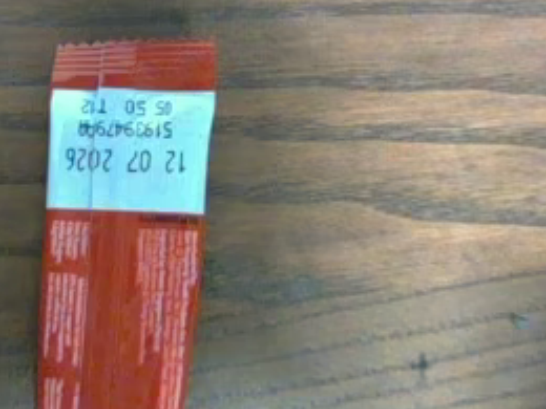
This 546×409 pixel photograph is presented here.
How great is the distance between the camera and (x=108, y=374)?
4.93 inches

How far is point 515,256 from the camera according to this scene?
0.530 feet

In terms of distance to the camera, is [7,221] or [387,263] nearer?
[7,221]

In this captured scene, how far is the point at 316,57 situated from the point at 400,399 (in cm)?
7.6

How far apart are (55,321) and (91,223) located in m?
0.020

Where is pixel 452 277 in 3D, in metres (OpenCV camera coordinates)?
(0.038, 0.016, 0.157)

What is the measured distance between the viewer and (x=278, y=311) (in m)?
0.145

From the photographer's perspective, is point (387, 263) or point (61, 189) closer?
point (61, 189)

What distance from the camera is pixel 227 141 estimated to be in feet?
0.479

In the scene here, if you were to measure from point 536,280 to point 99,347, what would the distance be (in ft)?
0.320

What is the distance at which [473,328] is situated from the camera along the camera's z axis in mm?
157

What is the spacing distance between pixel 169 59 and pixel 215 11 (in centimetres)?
2.1

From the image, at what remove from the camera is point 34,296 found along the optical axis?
0.131 metres

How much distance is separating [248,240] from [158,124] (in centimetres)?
3.2

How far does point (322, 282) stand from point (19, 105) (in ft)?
0.240

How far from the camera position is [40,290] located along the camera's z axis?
13.1 cm

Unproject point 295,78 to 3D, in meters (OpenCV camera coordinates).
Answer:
(0.004, -0.027, 0.152)

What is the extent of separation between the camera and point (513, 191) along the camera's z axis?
0.163 m

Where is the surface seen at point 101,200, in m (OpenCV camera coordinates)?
(-0.033, -0.001, 0.128)

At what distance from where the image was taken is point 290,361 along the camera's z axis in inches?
5.69

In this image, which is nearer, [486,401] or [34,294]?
[34,294]
